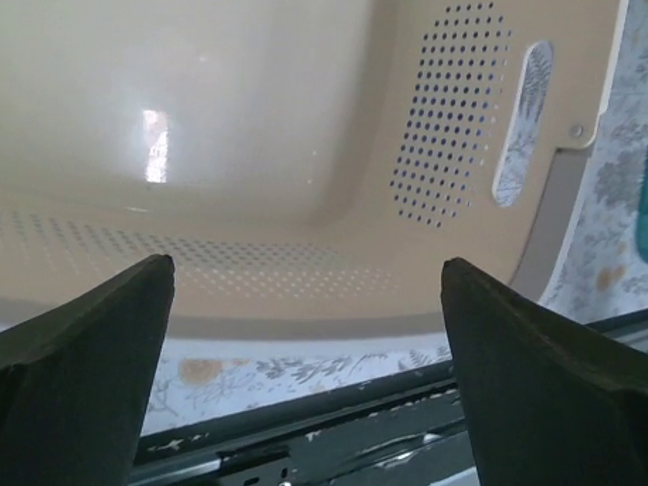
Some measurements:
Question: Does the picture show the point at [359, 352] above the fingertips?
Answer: no

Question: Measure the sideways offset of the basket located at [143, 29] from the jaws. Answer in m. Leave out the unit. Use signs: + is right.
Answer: -0.111

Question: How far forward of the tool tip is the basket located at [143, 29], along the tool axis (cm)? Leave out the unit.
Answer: 23.9

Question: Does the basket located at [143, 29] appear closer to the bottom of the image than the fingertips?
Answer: no

